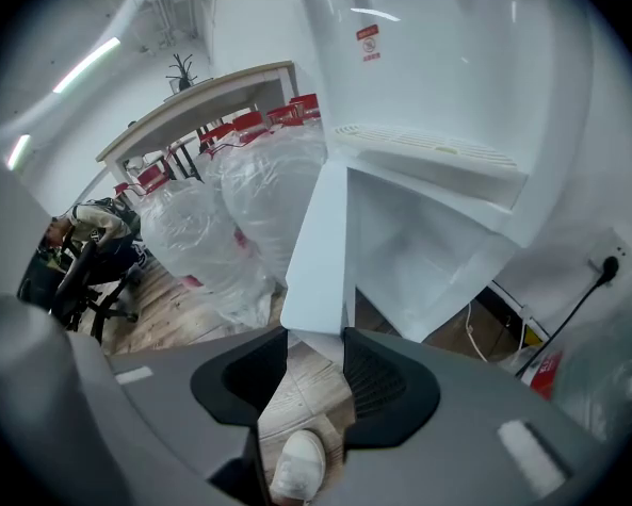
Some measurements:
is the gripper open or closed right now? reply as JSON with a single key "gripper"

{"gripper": "open"}

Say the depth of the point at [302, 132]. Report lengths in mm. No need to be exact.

283 mm

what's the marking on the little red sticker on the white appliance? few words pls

prohibition symbol in a circle, with text

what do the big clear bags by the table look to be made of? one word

plastic

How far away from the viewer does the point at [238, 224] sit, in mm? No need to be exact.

366 mm

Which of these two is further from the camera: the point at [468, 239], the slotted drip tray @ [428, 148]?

the point at [468, 239]

